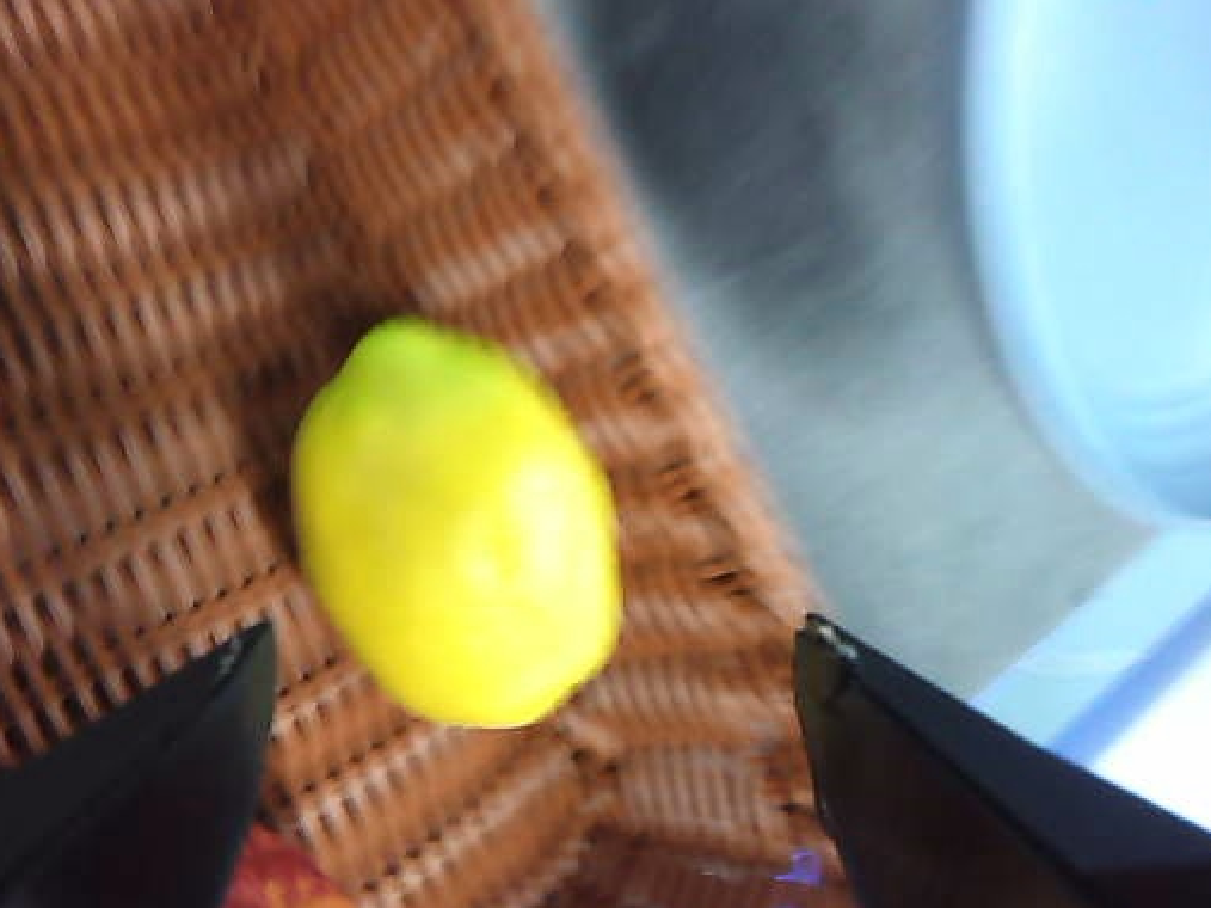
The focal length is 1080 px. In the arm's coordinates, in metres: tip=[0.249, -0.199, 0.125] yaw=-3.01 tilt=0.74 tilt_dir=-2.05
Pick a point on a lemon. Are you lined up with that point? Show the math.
Lemon: pixel (455, 524)
Where the gripper would land if it went straight down: (374, 666)
Gap right in the image ≈ 0.008 m
Gap up in the image ≈ 0.023 m
Image right, in the arm's axes = (cos(yaw), sin(yaw)) = (cos(-3.01), sin(-3.01)) = (-0.991, -0.131)
Image up, in the arm's axes = (-sin(yaw), cos(yaw)) = (0.131, -0.991)
Move = gap right * image right + gap up * image up = 0.008 * (-0.991, -0.131) + 0.023 * (0.131, -0.991) = (-0.005, -0.024) m
Target = tip + move = (0.249, -0.199) + (-0.005, -0.024) = (0.244, -0.223) m
Distance to move = sqrt((-0.005)^2 + (-0.024)^2) = 0.025 m
Lined up (within 0.02 m)? 0.025 >= 0.02, so no
